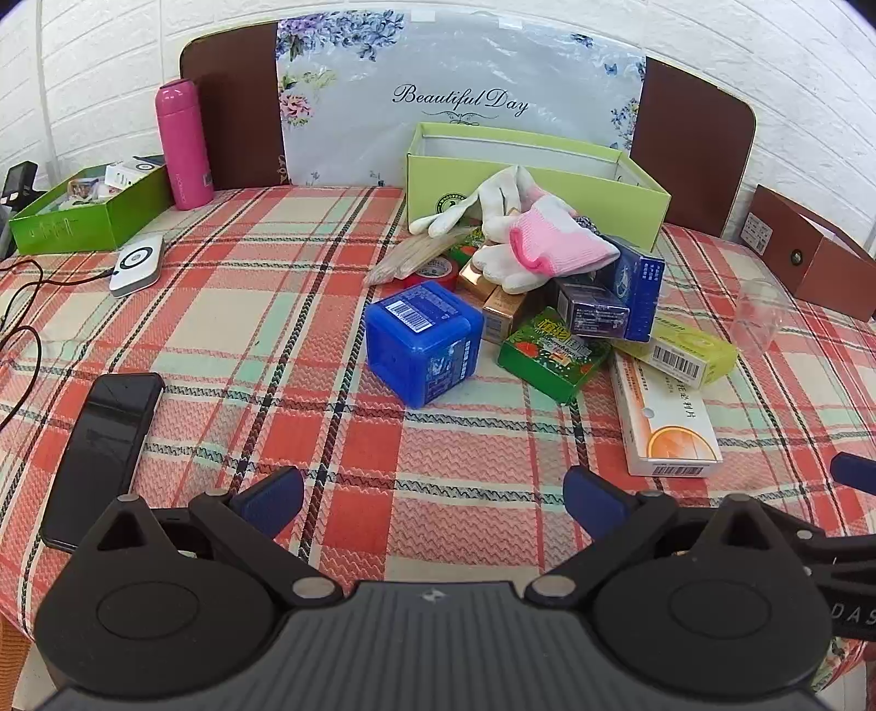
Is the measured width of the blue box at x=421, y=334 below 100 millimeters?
yep
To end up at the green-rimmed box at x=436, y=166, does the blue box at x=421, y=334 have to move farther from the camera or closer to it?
farther
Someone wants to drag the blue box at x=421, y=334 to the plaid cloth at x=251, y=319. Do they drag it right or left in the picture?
left
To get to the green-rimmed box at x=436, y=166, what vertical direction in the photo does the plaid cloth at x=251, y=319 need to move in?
up
